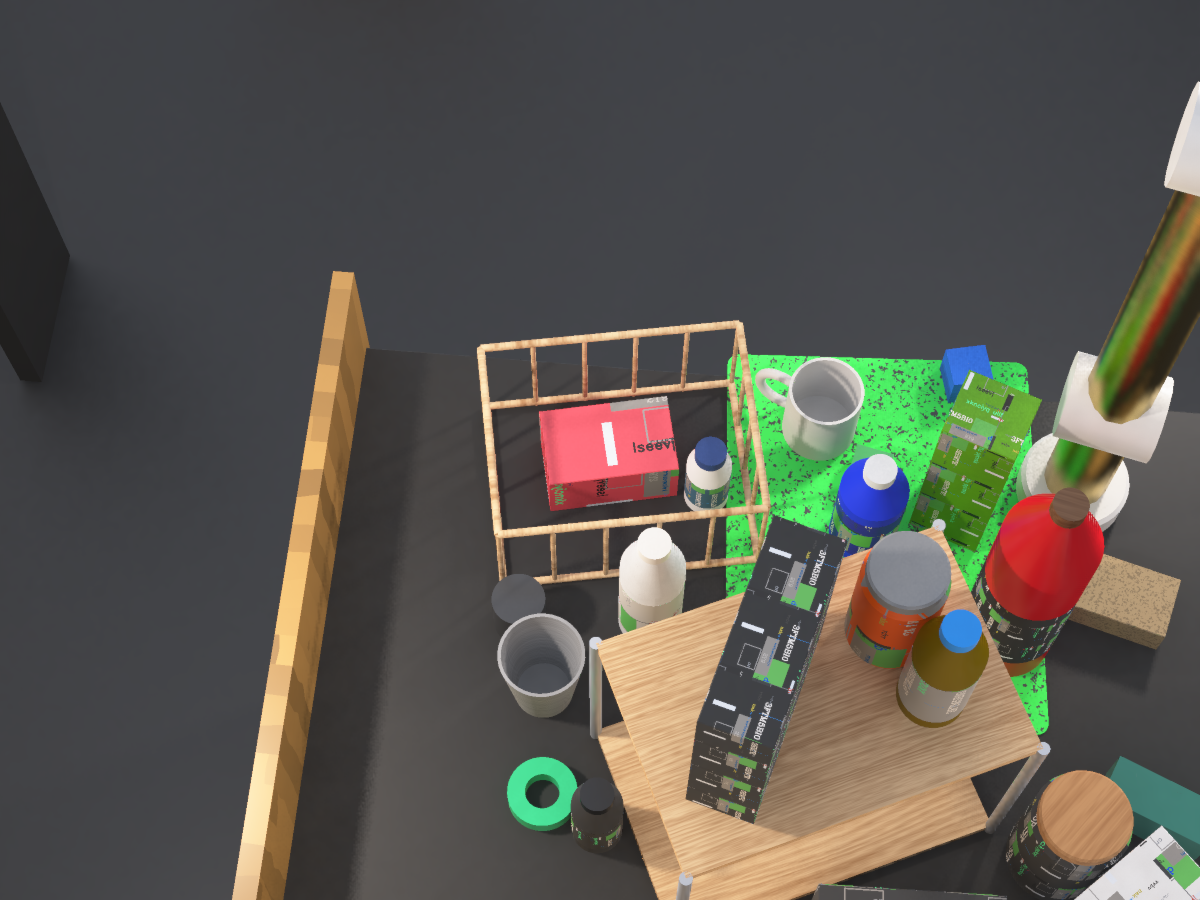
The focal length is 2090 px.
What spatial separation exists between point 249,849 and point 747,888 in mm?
446

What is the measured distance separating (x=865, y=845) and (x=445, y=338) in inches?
57.56

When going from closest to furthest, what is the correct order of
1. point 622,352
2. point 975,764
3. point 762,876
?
1. point 975,764
2. point 762,876
3. point 622,352

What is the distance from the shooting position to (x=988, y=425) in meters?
1.84

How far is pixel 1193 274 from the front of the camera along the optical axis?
5.295 ft

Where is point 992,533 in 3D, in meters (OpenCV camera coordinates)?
(0.381, 0.081, 2.028)

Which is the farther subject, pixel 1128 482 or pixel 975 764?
pixel 1128 482

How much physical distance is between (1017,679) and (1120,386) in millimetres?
330

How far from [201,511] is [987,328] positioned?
121.1cm

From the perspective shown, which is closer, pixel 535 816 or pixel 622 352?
pixel 535 816

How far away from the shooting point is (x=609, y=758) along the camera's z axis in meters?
1.92

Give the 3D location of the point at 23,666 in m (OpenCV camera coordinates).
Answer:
(-0.815, 0.306, 2.949)

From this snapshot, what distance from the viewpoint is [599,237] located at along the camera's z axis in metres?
3.24

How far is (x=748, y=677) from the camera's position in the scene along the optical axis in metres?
1.48

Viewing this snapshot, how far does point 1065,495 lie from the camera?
170.6 cm

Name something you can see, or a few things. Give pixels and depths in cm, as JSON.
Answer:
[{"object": "cylinder", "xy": [516, 600], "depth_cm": 193.8}]

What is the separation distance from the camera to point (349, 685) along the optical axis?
1964 millimetres

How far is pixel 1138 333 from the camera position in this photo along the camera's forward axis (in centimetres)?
171.1
